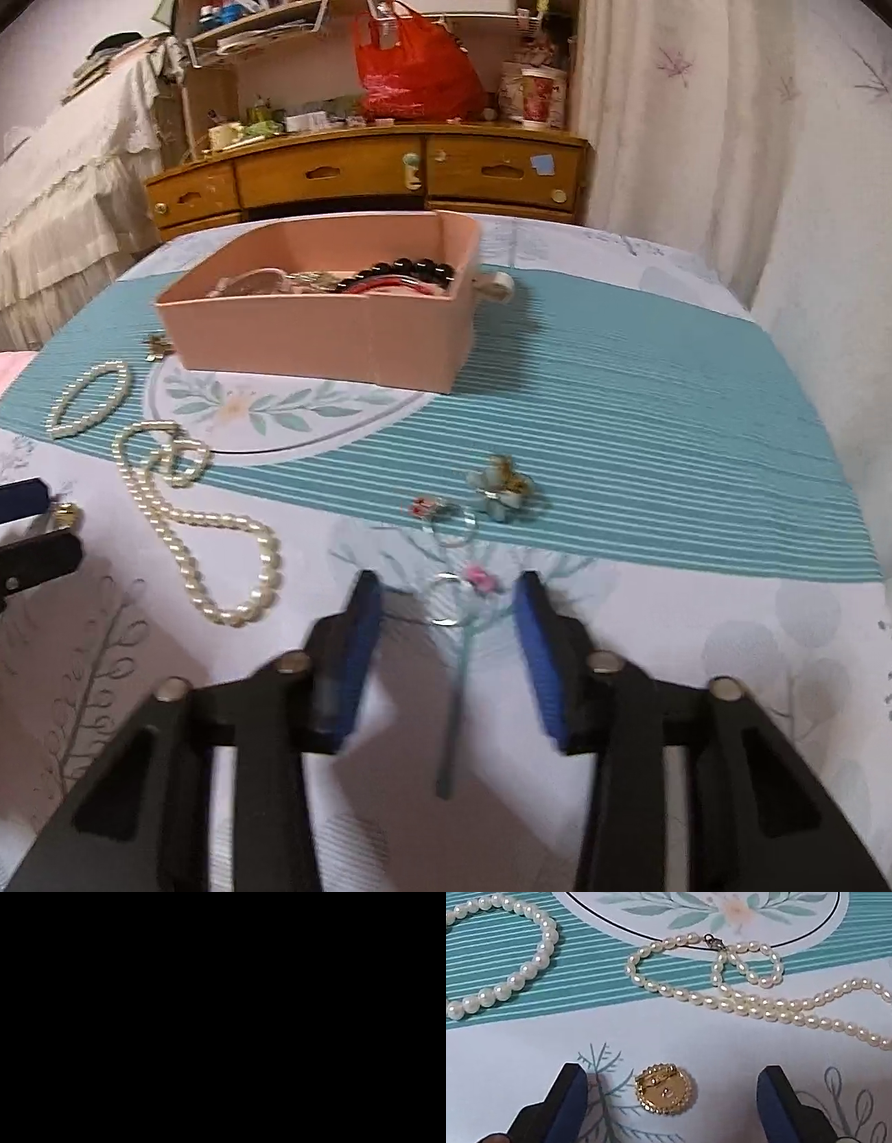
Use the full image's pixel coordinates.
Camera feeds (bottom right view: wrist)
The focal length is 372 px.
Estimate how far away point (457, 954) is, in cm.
15.8
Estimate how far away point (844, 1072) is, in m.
0.138
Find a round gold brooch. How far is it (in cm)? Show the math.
Pixel: (664, 1090)
Endpoints: (634, 1089), (695, 1089)
Size in pixels = 695 - 634 = 61 px
Real size ≈ 2.1 cm
Distance from the camera = focal length × real size / size in pixels = 372 × 2.1 / 61 = 12.8 cm
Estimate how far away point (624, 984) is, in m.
0.156
